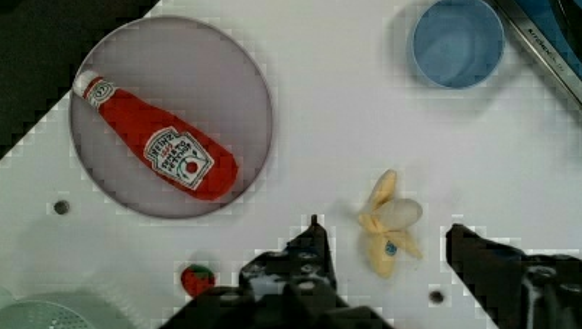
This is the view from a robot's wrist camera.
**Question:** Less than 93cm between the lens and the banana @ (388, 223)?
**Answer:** Yes.

